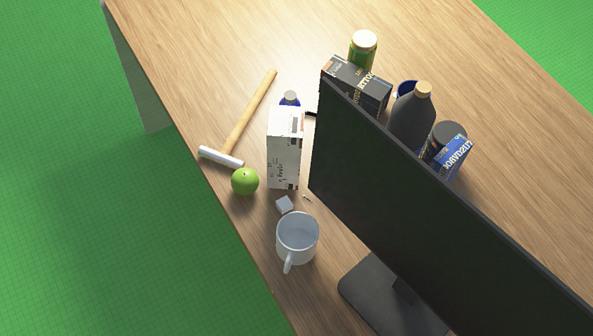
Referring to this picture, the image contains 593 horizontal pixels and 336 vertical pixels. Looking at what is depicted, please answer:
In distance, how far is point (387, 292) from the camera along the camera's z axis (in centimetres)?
108.7

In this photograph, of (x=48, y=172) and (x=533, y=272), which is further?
(x=48, y=172)

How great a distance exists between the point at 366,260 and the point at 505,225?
33.6 cm

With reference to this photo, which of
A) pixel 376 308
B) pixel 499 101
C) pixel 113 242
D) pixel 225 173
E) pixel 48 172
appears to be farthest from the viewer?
pixel 48 172

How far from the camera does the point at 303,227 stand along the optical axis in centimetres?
115.0

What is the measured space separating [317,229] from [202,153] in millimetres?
337

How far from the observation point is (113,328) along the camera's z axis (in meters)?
1.680

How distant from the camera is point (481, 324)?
0.866 metres

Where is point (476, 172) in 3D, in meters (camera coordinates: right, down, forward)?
(0.427, 0.012, 1.256)

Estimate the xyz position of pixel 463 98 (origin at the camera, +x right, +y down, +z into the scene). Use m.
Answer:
(0.434, -0.180, 1.370)

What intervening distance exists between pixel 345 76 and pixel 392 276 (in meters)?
0.486

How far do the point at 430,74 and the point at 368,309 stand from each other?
2.193ft

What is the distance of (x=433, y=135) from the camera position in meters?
1.169

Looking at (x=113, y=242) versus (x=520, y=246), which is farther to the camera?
(x=113, y=242)

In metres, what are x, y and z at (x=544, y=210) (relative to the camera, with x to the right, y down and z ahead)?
(0.568, 0.096, 1.212)

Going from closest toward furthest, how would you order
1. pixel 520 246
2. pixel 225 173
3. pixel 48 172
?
1. pixel 520 246
2. pixel 225 173
3. pixel 48 172

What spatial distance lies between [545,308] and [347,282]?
0.453 meters

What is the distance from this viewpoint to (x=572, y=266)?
1.144 metres

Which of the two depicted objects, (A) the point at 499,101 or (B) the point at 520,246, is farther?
(A) the point at 499,101

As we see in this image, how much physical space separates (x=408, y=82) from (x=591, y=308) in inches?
30.11

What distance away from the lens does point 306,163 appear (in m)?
1.250

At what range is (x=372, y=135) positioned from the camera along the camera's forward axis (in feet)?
2.588

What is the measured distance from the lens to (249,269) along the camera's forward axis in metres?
1.800
